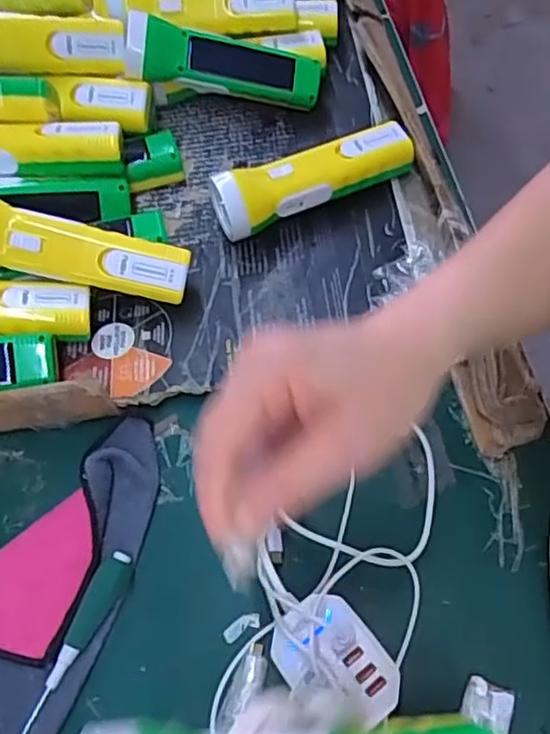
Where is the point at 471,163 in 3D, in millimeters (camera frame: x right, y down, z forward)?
(529, -548, 1710)

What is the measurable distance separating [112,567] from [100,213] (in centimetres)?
27.5

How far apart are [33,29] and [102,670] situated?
1.557 ft

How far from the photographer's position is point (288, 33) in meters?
0.59

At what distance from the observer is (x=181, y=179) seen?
56.5 centimetres

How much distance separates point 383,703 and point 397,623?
0.05 metres

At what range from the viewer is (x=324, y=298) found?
0.49 m

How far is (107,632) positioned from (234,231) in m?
0.30

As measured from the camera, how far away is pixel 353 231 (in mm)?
519

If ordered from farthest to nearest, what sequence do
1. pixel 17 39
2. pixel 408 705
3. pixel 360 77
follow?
pixel 360 77
pixel 17 39
pixel 408 705

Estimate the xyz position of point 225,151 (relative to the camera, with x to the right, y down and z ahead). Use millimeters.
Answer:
(-44, -195, 589)

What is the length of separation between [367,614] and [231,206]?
30.6 cm

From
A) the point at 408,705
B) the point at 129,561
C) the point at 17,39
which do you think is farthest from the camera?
the point at 17,39

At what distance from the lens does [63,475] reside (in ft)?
1.51

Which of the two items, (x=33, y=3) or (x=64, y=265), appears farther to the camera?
(x=33, y=3)

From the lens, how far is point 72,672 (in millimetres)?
387

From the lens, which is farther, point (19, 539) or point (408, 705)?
point (19, 539)

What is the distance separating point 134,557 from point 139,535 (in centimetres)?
1.5

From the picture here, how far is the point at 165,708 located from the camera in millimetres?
377

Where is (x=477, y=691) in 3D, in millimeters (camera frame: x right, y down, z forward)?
(113, 181, 352)

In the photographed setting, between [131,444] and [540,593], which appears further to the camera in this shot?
[131,444]

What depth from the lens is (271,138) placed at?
587mm

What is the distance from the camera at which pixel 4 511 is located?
17.73 inches
